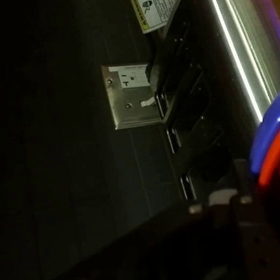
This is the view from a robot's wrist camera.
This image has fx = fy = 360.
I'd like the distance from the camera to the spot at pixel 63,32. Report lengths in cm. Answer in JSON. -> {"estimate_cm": 58.2}
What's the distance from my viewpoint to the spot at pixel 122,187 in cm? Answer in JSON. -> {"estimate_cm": 48.5}
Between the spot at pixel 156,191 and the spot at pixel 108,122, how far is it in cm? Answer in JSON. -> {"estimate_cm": 12.1}
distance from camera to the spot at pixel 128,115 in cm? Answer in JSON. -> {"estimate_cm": 53.4}
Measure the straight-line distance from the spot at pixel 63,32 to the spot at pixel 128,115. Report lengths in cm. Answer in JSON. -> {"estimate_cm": 17.0}
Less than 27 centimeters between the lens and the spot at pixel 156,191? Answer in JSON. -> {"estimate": false}
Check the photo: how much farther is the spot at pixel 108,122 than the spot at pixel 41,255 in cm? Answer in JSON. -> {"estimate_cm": 9.3}
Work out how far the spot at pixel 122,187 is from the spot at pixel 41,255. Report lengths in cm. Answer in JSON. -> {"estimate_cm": 12.5}
